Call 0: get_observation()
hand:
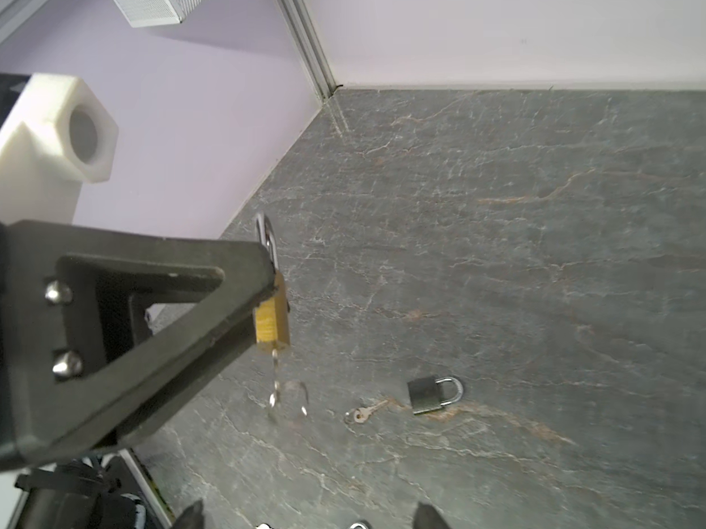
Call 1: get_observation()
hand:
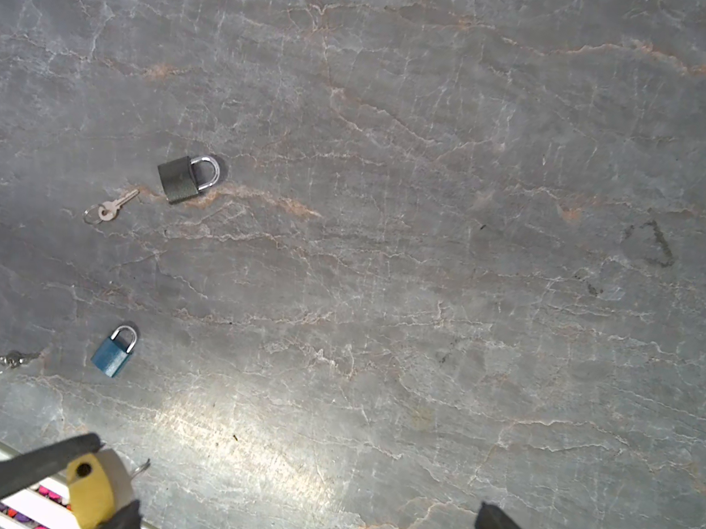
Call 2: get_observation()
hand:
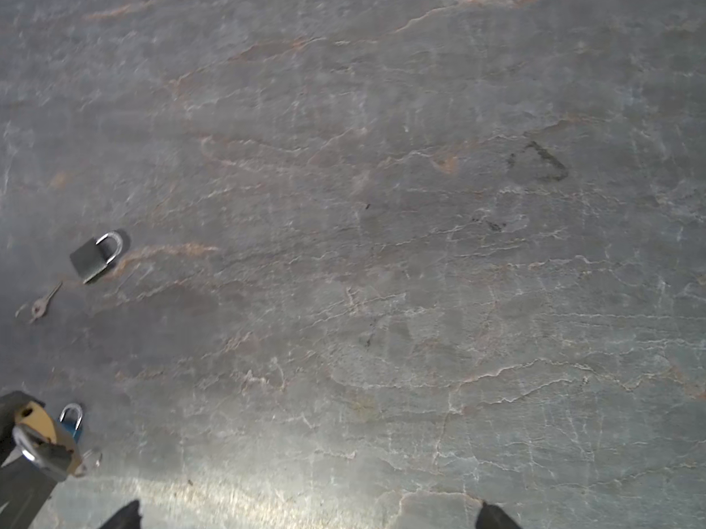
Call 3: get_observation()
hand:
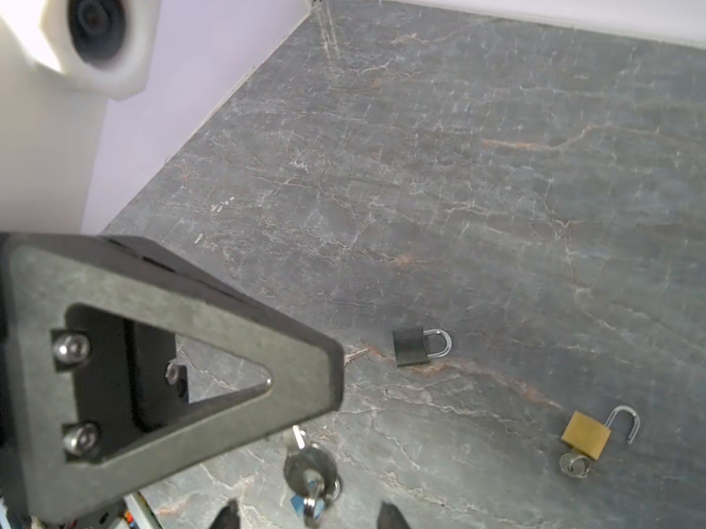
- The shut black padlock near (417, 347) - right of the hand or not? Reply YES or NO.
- YES
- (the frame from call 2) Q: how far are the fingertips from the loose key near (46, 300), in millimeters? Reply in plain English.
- Distance is 386 mm.
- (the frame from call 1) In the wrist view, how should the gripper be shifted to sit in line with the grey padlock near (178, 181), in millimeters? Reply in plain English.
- It needs 107 mm to the left and 33 mm up.
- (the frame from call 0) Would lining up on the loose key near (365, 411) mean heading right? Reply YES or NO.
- YES
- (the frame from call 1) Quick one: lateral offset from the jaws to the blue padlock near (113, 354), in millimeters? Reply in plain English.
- Probably 165 mm to the left.
